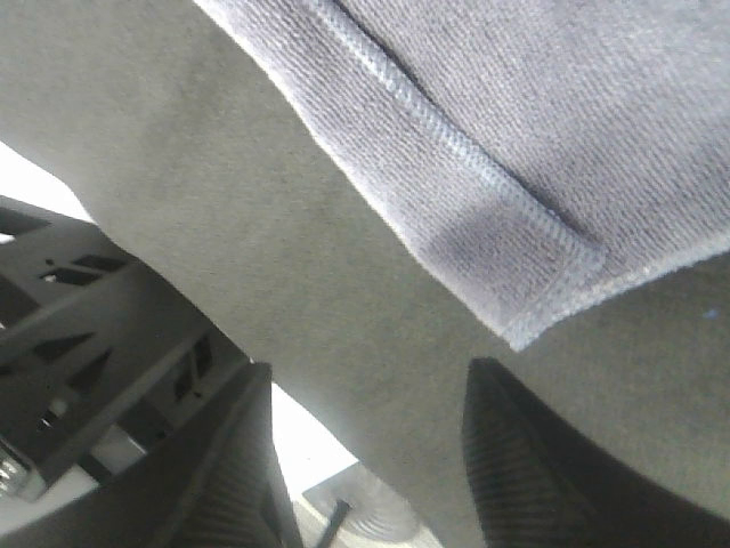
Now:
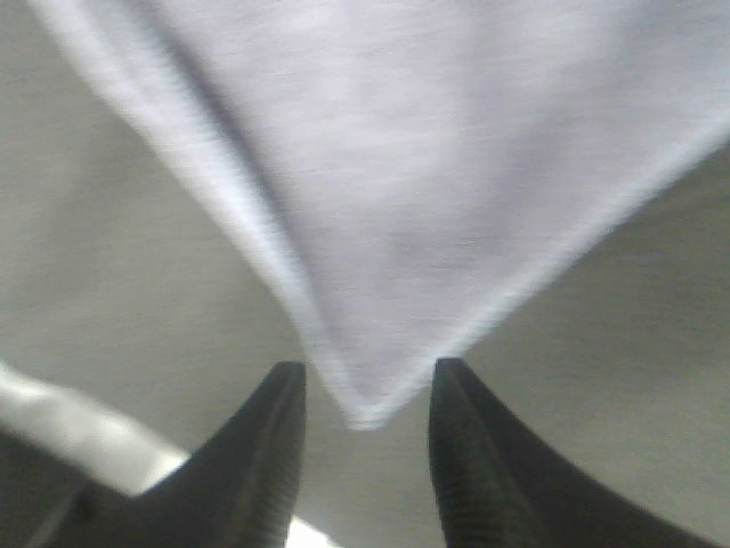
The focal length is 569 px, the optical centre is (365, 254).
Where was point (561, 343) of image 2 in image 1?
[592, 373]
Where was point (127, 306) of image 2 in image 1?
[204, 224]
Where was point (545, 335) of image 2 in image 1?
[577, 360]
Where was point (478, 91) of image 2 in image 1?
[548, 102]
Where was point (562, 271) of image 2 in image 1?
[607, 305]
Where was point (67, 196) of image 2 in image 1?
[165, 120]
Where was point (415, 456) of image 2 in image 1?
[430, 424]
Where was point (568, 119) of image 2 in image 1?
[645, 152]
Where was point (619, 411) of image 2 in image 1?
[642, 455]
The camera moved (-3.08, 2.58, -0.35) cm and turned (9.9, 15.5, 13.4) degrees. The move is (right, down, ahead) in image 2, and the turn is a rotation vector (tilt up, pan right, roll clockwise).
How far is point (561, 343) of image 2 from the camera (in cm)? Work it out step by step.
Same point in image 1: (592, 373)
Lens distortion: small
With the camera's turn undone = (592, 373) rotated by (-9.9, -15.5, -13.4) degrees = (466, 429)
Disparity in x = 466 - 561 = -95 px
Pixels from centre = 466 - 365 = 101 px
Depth = (focal length * move right - pixels from centre * move ahead) / disparity = (569 * (-3.08) - 101 * (-0.35)) / (-95) = (-1752.52 - (-35.35)) / (-95) = -1717.17 / (-95) = 18.1 cm
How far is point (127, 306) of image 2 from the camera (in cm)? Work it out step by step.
Same point in image 1: (204, 224)
Lens distortion: small
With the camera's turn undone = (204, 224) rotated by (-9.9, -15.5, -13.4) degrees = (26, 388)
Disparity in x = 26 - 127 = -101 px
Pixels from centre = 26 - 365 = -339 px
Depth = (focal length * move right - pixels from centre * move ahead) / disparity = (569 * (-3.08) - (-339) * (-0.35)) / (-101) = (-1752.52 - 118.65) / (-101) = -1871.17 / (-101) = 18.5 cm
